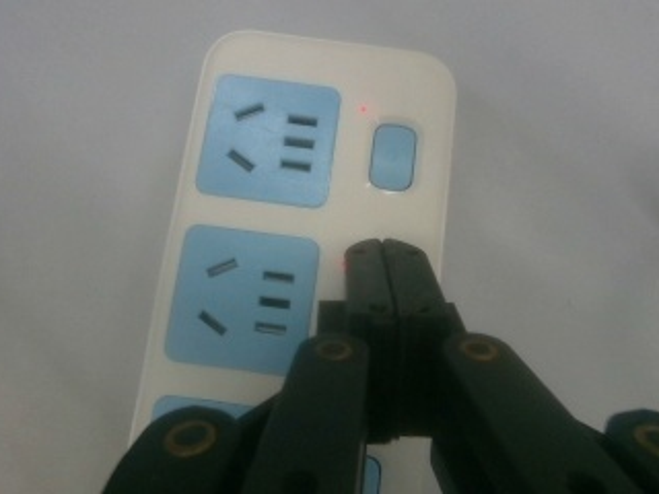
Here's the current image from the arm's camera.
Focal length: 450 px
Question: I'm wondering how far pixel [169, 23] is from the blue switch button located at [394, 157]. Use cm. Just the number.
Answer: 10.0

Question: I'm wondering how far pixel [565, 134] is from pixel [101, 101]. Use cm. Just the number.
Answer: 15.9

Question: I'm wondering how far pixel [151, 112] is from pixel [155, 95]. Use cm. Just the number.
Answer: 0.6

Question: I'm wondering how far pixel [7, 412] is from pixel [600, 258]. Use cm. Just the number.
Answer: 19.2

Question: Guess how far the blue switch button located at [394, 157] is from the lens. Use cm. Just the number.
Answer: 12.0

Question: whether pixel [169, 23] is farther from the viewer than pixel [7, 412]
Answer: yes

